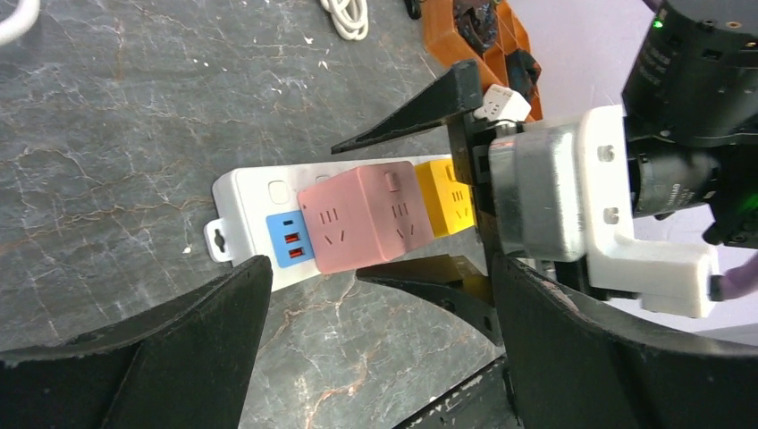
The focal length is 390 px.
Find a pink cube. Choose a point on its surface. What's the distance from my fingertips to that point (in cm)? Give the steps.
Where the fingertips would meet: pixel (379, 264), depth ≈ 14.9 cm
Pink cube: pixel (364, 209), depth ≈ 22.7 cm
Ahead = object depth − fingertip depth = 22.7 − 14.9 = 7.8 cm
Right of the fingertips ≈ -1.0 cm
Down from the fingertips ≈ -2.2 cm
Distance = √(ahead² + right² + down²) = √(7.8² + (-1.0)² + (-2.2)²) = 8.2 cm
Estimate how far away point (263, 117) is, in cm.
29.4
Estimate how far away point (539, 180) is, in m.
0.121
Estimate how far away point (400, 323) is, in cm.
35.8
